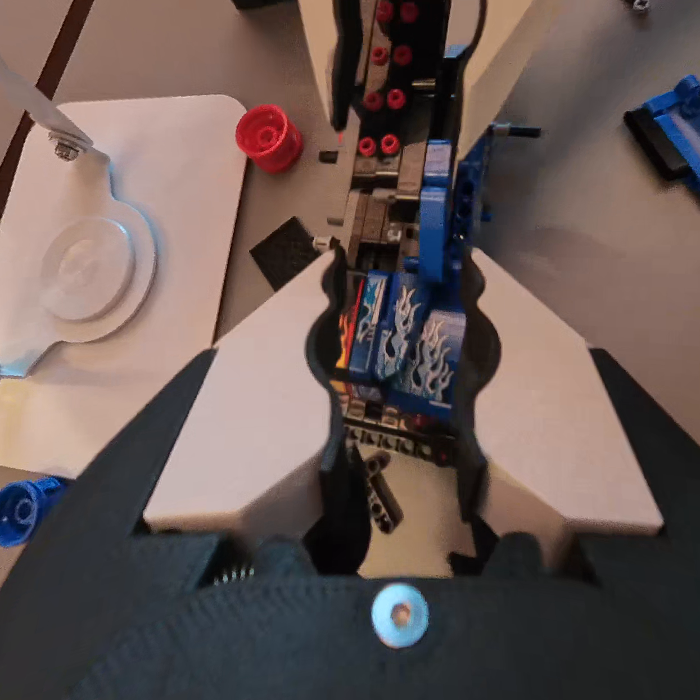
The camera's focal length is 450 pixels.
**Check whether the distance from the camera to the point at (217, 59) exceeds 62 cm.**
no

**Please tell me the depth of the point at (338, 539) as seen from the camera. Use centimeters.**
about 21.3 cm

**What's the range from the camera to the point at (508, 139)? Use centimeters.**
about 21.1 cm

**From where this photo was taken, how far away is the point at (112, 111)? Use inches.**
about 11.6 in

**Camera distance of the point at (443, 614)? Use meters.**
about 0.052 m

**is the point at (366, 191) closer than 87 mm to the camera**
no

